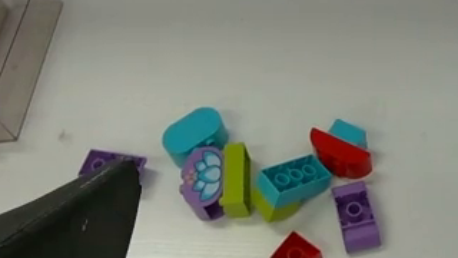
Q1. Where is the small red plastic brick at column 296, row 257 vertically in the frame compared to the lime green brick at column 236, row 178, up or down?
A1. Down

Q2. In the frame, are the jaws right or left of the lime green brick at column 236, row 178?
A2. Right

